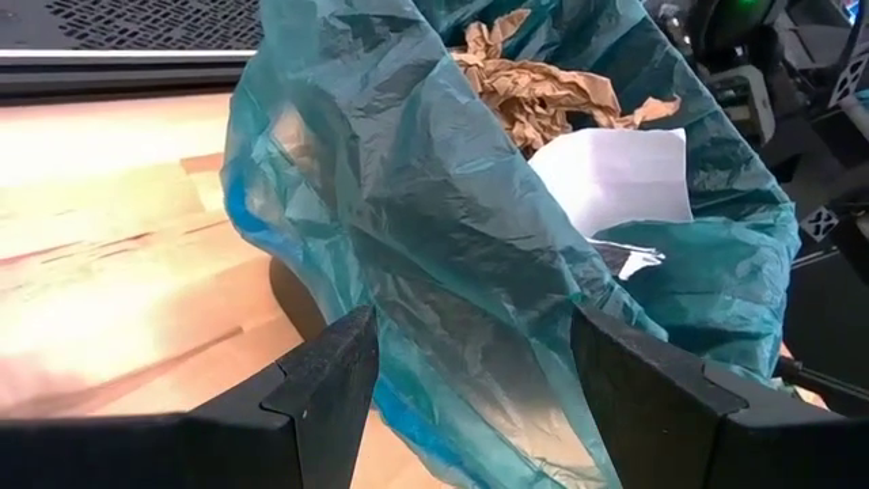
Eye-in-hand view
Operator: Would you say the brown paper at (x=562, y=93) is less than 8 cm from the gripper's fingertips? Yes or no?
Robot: no
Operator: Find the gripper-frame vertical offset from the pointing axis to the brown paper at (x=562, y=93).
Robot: up: 5.4 cm
